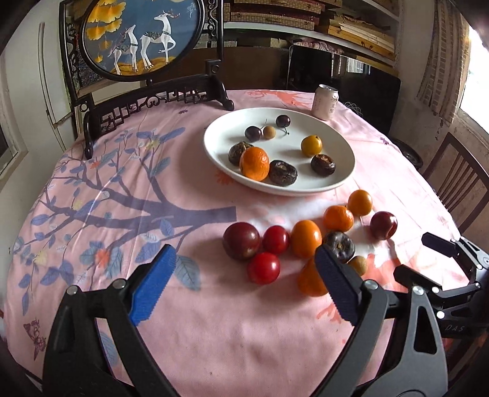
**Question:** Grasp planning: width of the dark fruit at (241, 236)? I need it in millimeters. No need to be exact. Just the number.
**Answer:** 35

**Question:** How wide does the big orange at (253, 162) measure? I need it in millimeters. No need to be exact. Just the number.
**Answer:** 38

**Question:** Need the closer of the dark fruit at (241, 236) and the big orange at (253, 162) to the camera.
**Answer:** dark fruit

